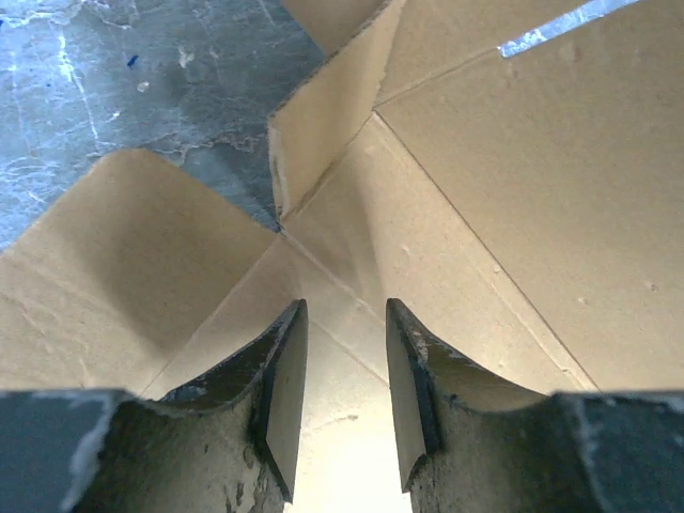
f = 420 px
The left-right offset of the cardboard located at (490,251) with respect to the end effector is 0.064 meters to the right.
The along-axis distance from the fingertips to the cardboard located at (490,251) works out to 0.036 meters.
